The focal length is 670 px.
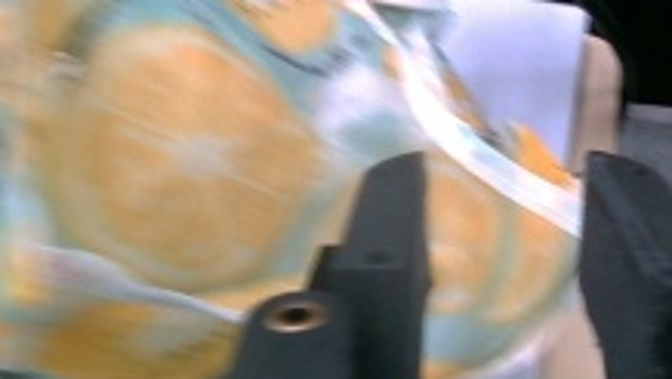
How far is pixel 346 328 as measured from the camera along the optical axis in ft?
0.21

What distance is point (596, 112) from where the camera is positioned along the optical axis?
0.37 m

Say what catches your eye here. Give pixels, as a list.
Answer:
- bag (155,152)

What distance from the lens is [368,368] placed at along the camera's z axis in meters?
0.07

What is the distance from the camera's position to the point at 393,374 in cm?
7.3

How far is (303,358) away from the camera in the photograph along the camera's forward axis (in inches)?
2.44

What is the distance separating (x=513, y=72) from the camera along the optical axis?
385mm

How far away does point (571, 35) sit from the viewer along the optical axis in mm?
424

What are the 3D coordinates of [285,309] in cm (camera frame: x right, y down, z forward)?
(-0.5, 1.2, 6.9)

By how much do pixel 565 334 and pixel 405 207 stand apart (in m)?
0.19

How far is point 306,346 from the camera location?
0.208 feet

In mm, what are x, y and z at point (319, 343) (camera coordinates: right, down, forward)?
(-1, 14, 64)
